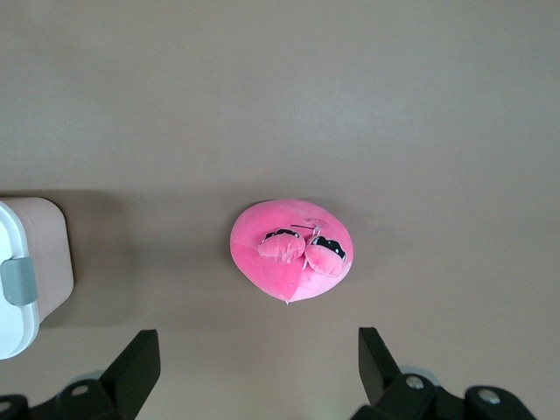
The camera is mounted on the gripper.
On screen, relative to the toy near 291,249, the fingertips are lower.
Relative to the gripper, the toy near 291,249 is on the right.
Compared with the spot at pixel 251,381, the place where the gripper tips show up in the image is higher.
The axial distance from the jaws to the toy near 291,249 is 24 cm.
